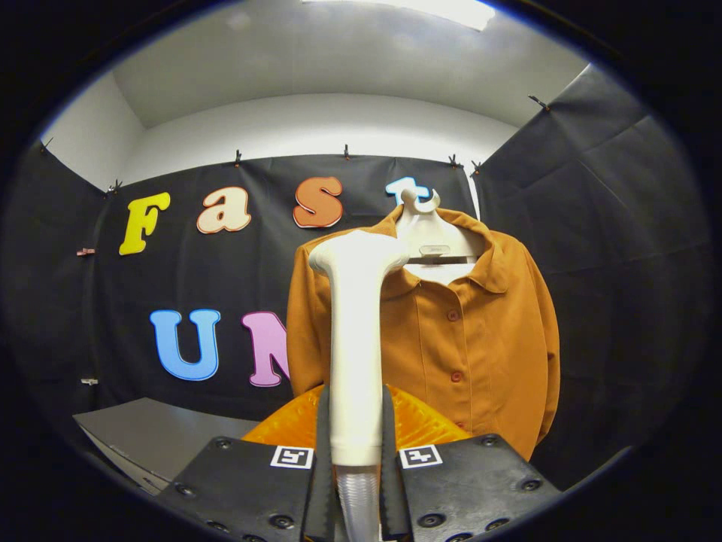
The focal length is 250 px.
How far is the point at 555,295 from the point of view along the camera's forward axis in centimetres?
61.2

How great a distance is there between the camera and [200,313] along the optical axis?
734 mm

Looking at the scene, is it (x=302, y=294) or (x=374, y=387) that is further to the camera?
(x=302, y=294)

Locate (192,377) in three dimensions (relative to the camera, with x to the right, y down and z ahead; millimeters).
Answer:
(-608, 433, 655)

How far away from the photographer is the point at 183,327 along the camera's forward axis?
0.700 meters

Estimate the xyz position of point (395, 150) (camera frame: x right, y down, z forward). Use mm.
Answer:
(177, -710, 1122)

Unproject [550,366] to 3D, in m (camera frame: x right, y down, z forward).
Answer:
(0.325, 0.181, 0.296)

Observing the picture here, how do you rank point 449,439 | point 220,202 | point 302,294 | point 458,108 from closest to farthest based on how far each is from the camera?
point 449,439, point 302,294, point 220,202, point 458,108

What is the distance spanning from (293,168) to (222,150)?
0.441 meters

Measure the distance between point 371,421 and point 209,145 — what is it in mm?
1448

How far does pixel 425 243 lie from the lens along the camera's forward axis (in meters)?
0.358

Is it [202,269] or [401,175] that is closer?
[202,269]

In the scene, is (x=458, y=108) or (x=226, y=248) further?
(x=458, y=108)

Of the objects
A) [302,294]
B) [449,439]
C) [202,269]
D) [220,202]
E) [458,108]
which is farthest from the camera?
[458,108]

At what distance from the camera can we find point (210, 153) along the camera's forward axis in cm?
93.8

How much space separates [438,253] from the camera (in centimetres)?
35.0

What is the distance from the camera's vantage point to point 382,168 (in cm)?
105.2

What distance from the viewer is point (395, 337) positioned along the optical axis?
0.292 meters

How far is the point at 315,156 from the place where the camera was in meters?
1.002

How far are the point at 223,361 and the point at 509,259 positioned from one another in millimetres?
892

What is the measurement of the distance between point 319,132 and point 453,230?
1095mm

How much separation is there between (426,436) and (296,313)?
262 mm

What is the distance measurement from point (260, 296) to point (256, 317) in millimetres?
83
